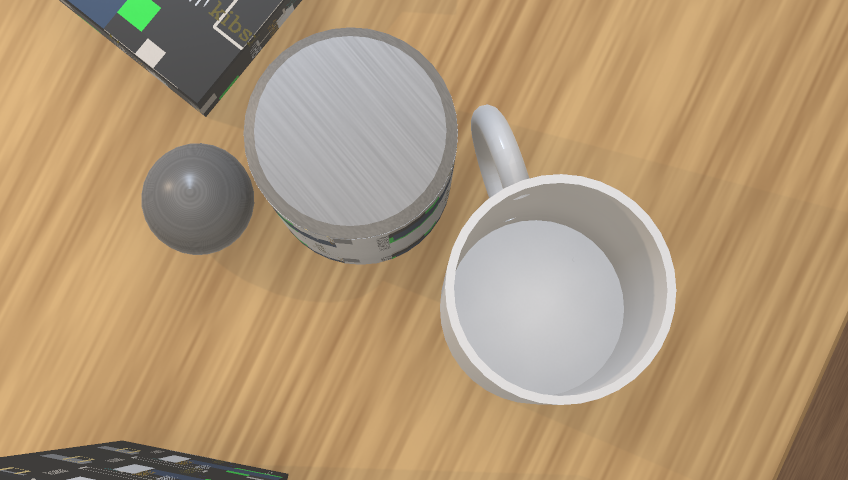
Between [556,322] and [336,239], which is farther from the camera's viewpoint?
[556,322]

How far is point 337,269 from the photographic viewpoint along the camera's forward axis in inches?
25.24

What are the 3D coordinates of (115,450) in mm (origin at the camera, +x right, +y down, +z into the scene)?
(-112, 76, 567)

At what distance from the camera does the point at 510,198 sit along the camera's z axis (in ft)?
1.773

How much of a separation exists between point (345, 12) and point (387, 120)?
130 millimetres

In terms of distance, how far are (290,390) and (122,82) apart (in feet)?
0.478

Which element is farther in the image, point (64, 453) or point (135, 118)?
point (135, 118)

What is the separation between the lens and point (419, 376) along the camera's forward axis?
637mm

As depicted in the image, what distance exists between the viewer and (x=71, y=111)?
64.7cm

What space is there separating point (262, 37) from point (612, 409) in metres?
0.208

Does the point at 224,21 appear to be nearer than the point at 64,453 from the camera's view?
No

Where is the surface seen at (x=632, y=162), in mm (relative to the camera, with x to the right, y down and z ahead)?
(86, -32, 646)

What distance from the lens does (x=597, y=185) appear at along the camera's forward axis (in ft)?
1.738

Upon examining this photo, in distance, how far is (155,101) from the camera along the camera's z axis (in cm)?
64.8

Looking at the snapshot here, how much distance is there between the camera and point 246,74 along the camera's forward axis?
64.9 cm

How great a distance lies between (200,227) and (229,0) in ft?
0.310

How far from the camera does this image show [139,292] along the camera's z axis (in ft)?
2.099

